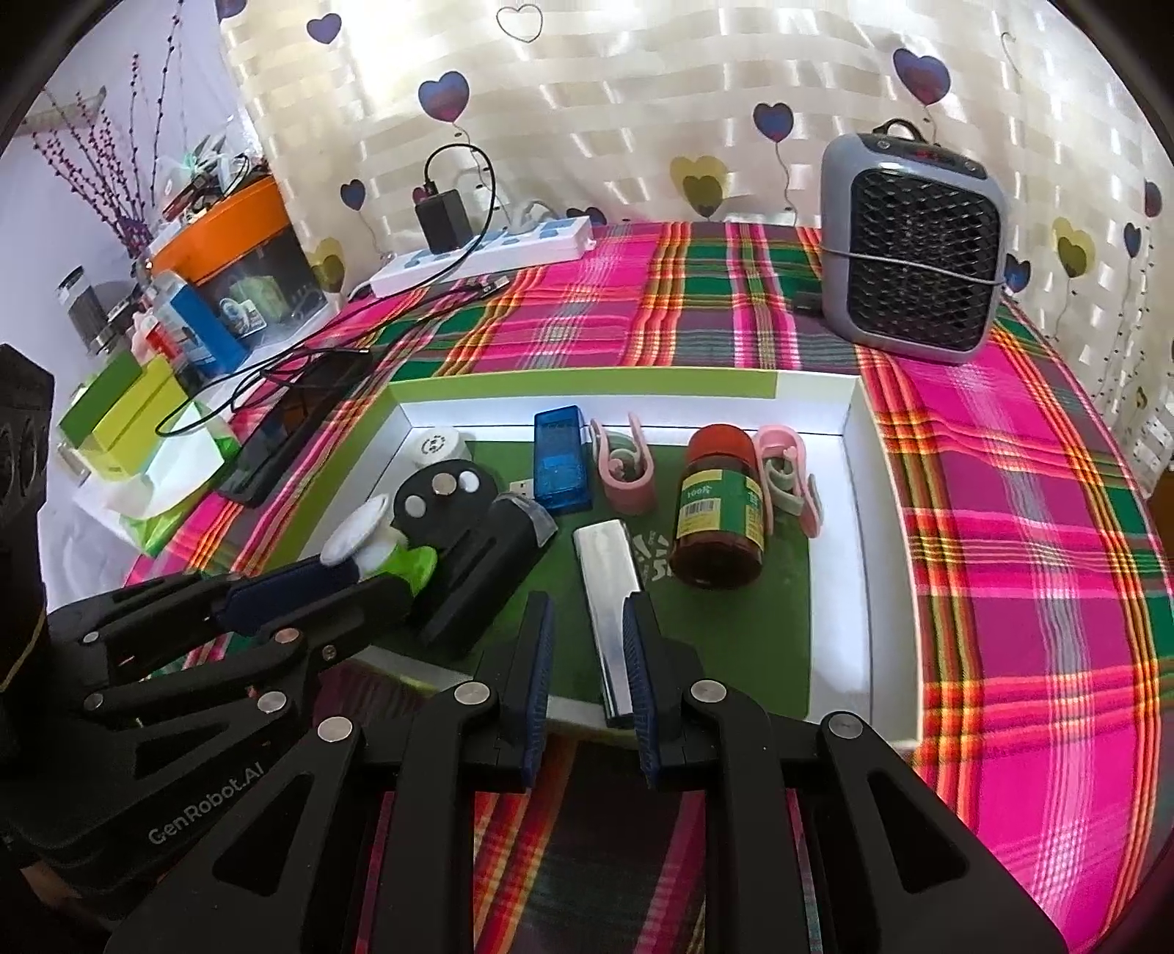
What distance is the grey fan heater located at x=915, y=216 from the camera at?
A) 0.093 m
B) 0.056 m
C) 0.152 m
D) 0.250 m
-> C) 0.152 m
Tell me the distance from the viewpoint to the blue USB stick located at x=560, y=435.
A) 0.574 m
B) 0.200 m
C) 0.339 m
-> B) 0.200 m
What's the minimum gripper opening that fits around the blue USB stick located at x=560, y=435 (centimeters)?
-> 2.3 cm
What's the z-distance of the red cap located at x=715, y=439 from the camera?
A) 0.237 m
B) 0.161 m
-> B) 0.161 m
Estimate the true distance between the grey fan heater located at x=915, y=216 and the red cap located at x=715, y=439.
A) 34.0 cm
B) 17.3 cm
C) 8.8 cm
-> B) 17.3 cm
